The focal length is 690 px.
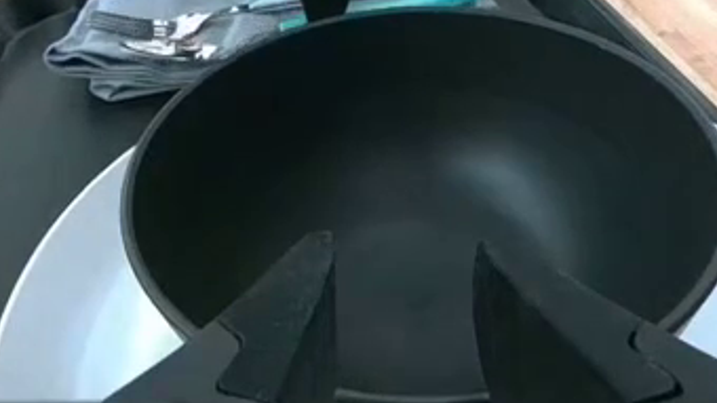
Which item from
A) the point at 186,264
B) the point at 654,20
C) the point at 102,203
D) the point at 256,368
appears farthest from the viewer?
the point at 654,20

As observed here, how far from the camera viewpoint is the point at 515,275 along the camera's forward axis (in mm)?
90

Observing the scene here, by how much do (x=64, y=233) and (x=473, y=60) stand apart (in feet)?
0.494

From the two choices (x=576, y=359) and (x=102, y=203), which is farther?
(x=102, y=203)

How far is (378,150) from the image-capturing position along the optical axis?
0.812 ft

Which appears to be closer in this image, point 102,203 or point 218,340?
point 218,340

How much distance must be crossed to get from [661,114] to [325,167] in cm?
11.0

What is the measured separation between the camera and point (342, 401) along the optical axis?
12.3 cm

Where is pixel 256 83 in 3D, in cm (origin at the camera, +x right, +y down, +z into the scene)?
(-3.3, -3.9, 22.0)

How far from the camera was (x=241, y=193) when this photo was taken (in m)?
0.219

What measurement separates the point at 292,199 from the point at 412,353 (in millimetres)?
66

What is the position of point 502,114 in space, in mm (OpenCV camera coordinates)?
(49, -30, 232)

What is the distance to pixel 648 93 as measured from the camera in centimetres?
18.5

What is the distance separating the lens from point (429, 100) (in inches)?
9.39

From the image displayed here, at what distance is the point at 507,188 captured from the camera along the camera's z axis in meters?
0.236

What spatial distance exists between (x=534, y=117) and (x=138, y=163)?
0.419 feet

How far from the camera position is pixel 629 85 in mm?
190

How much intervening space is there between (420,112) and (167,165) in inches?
3.66

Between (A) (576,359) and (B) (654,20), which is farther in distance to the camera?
(B) (654,20)

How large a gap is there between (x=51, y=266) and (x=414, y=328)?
0.387 feet

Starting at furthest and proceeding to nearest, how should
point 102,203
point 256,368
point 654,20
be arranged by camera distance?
point 654,20 > point 102,203 > point 256,368

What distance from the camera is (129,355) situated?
8.33 inches

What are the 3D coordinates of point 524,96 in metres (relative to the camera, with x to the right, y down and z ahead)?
(0.055, -0.035, 0.226)
